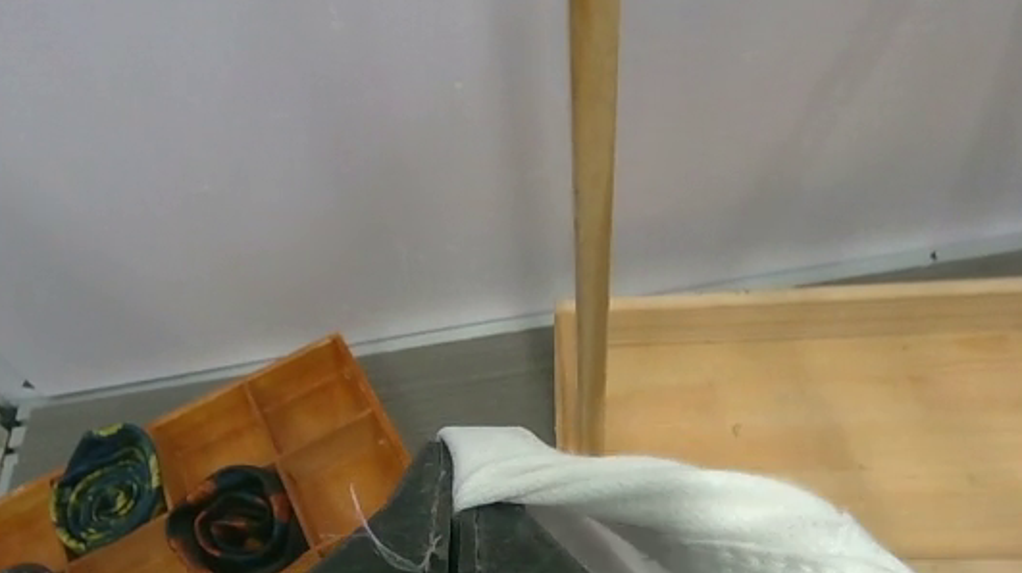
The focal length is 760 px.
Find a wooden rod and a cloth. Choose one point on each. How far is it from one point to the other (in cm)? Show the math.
Wooden rod: pixel (593, 233), depth ≈ 33.3 cm
Cloth: pixel (106, 493), depth ≈ 57.2 cm
Difference across the image ≈ 36.3 cm
Depth difference = 57.2 - 33.3 = 23.9 cm
Straight-line distance = sqrt(difference across the image^2 + depth difference^2) = sqrt(36.3^2 + 23.9^2) = 43.5 cm
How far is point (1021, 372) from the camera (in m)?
0.570
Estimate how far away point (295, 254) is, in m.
0.604
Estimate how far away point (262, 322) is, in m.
0.664
